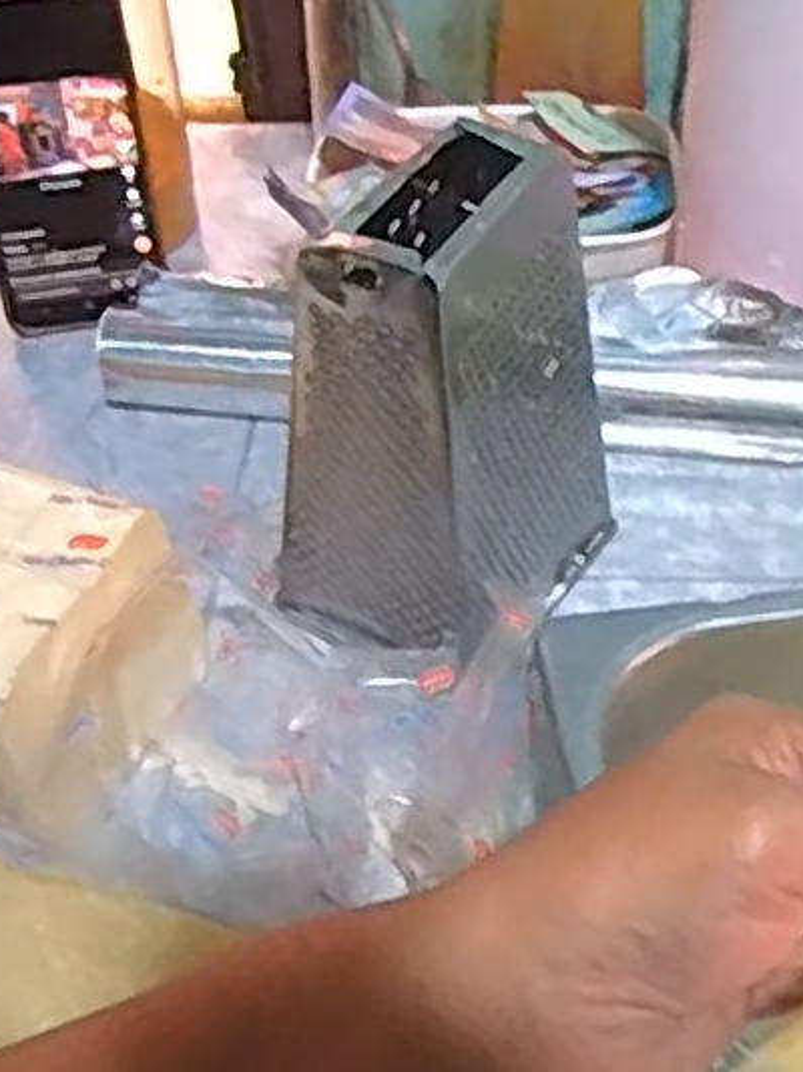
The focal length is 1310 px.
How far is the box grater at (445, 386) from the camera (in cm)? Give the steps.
Endpoints: (468, 120), (442, 646)
True size ≈ 17.6 cm
Size in the image = √((468 - 442)² + (646 - 120)²) = 527 px
Depth = focal length · true size / size in the image = 1310 · 17.6 / 527 = 43.7 cm
